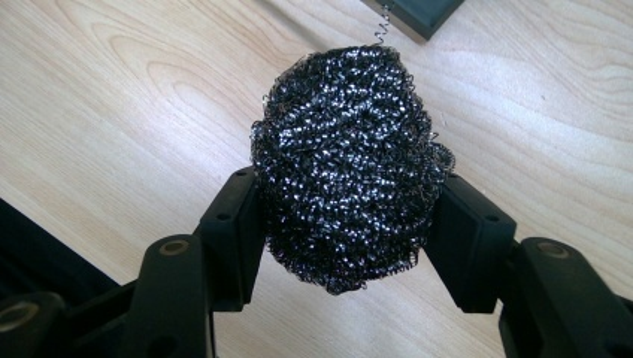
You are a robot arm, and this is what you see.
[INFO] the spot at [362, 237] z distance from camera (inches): 3
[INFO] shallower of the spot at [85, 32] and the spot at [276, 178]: spot at [276, 178]
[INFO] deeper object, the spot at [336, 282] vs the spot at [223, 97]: spot at [223, 97]
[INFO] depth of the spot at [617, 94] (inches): 7
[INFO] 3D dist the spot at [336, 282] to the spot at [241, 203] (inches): 1
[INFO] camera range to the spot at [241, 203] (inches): 3
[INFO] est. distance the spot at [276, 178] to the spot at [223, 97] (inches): 6
